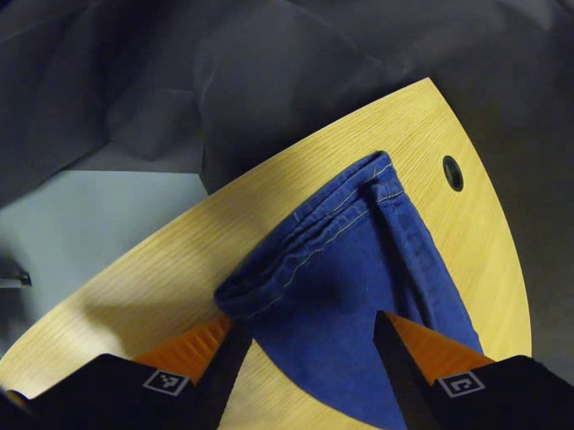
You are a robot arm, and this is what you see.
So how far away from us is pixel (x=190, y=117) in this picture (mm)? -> ~561 millimetres.
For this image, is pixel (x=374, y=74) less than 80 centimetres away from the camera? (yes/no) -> Yes.
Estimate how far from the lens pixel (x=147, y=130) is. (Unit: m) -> ~0.585 metres.
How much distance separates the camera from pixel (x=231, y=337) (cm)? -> ~12.2 centimetres.
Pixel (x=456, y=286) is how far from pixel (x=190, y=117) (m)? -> ~0.638 metres.
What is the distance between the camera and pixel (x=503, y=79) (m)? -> ~0.251 metres.
